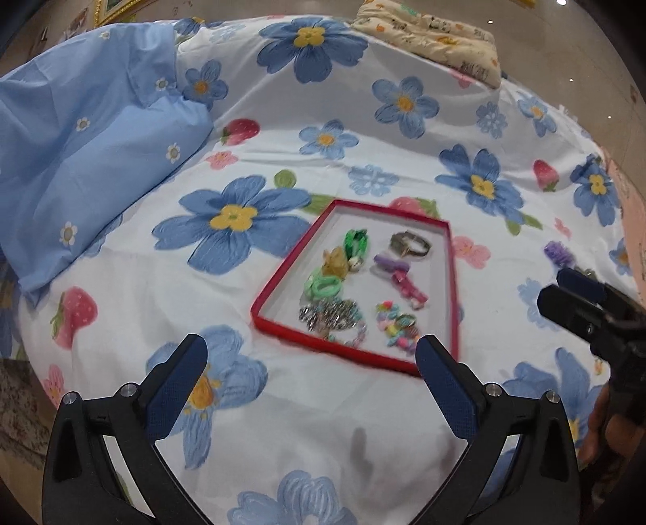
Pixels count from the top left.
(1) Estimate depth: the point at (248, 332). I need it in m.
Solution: 0.220 m.
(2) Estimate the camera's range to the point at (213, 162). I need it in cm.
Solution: 53.0 cm.
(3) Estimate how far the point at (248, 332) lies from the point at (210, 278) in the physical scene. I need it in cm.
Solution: 11.0 cm.
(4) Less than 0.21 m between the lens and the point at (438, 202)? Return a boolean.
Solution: False
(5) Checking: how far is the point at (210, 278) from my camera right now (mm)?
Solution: 293 mm.
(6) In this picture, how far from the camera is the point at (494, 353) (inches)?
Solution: 8.3 in.
